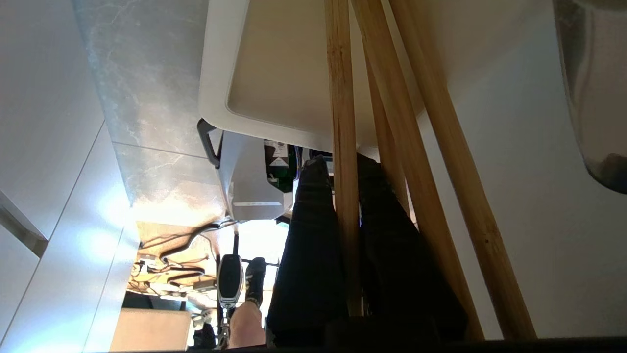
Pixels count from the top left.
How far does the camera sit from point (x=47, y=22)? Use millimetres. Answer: Somewhere near 532 mm.
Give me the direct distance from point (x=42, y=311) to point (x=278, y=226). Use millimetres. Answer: Roughly 988 mm.
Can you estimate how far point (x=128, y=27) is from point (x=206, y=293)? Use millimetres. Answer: They're about 2152 mm apart.
